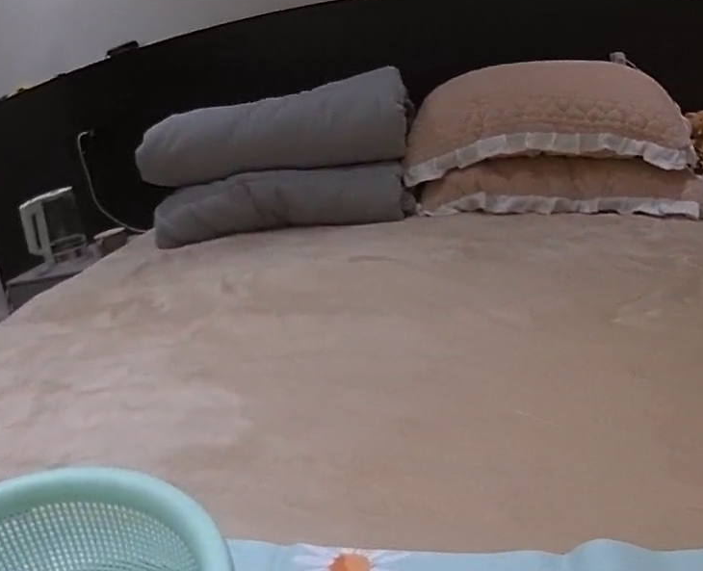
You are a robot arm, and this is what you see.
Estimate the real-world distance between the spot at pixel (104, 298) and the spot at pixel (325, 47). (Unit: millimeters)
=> Approximately 1010 mm.
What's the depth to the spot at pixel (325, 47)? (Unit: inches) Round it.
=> Approximately 63 in.
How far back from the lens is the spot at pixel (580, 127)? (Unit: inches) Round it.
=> Approximately 46 in.
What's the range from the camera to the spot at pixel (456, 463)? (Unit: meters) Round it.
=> Approximately 0.40 m.
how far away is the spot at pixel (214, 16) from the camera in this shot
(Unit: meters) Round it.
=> Approximately 1.69 m.
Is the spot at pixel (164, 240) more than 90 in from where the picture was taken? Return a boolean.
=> False
